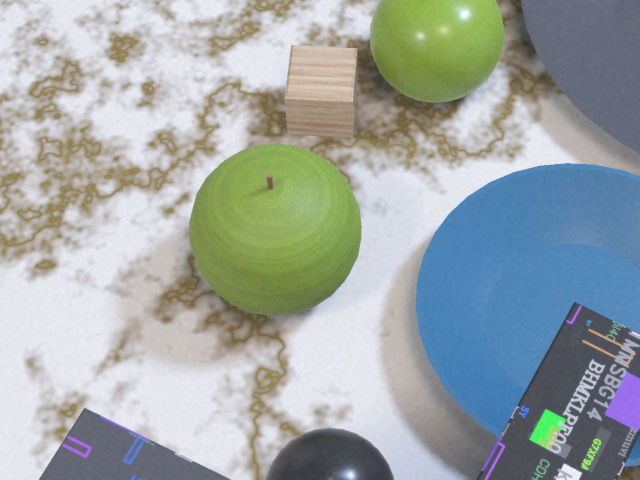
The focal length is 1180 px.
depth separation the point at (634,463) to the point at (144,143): 5 inches
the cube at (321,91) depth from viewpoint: 24 inches
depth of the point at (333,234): 21 inches
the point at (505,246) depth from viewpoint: 23 inches
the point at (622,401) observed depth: 14 inches
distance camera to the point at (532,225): 23 inches
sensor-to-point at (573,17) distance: 26 inches
